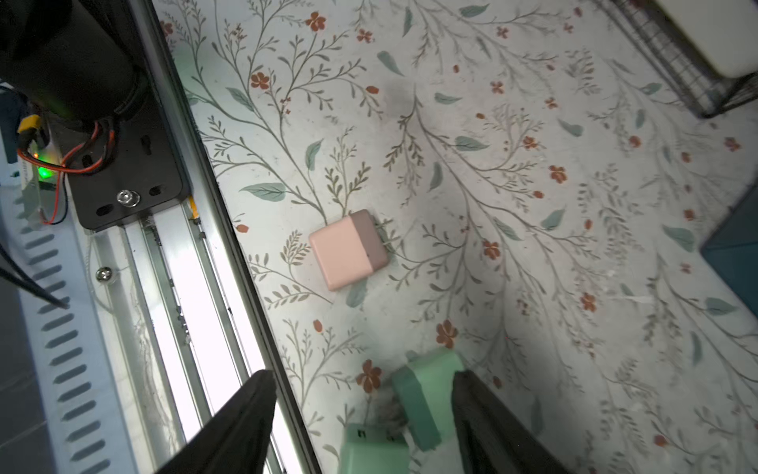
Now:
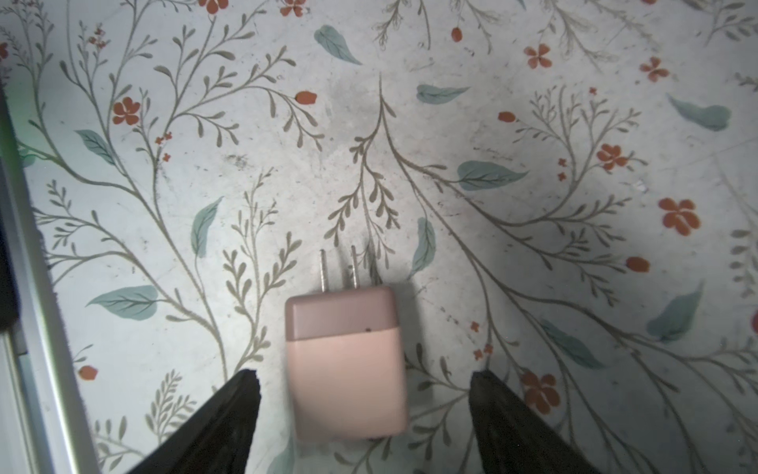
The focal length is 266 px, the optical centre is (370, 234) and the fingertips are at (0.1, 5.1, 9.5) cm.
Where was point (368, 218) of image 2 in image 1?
[407, 159]
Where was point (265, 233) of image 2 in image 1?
[349, 161]
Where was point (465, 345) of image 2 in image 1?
[456, 226]
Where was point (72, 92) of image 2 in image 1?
[221, 63]
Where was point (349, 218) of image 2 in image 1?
[397, 158]
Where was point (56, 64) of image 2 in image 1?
[209, 44]
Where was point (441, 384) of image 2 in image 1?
[444, 244]
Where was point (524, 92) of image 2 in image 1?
[489, 104]
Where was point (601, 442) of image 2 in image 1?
[518, 273]
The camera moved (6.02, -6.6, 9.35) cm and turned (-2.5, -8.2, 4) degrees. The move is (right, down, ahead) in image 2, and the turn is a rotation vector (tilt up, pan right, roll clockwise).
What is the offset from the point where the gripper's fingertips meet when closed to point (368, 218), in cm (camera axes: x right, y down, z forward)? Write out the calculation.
Same point in image 1: (407, 159)
Lens distortion: small, but non-square pixels can throw off triangulation
Depth ≈ 12.6 cm
Right of the camera = (x − centre x) × depth ÷ focal length = (368 − 370) × 12.6 ÷ 266 = -0.1 cm
Down from the camera = (y − centre y) × depth ÷ focal length = (218 − 234) × 12.6 ÷ 266 = -0.8 cm
Offset = (right, down, depth) − fingertips = (-0.1, -0.8, 12.6) − (0.1, 5.1, 9.5) = (-0.2, -5.9, 3.1) cm
Between the fingers? no
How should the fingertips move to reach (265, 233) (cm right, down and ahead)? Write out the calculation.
Same point in image 1: (349, 161)
Lens distortion: small
Without the rotation = (349, 161) rotated by (2.5, 8.2, -4) degrees = (382, 149)
Shift in x = 382 − 265 = 117 px
Pixels from centre = 382 − 370 = 12 px
Depth = (focal length × move right − pixels from centre × move ahead) ÷ shift = (266 × 6.02 − 12 × 9.35) ÷ 117 = (1601.32 − 112.2) ÷ 117 = 1489.12 ÷ 117 = 12.7 cm
Right of the camera = (x − centre x) × depth ÷ focal length = (265 − 370) × 12.7 ÷ 266 = -5.0 cm
Down from the camera = (y − centre y) × depth ÷ focal length = (233 − 234) × 12.7 ÷ 266 = 0.0 cm
Offset = (right, down, depth) − fingertips = (-5.0, 0.0, 12.7) − (0.1, 5.1, 9.5) = (-5.1, -5.1, 3.2) cm
Between the fingers? no
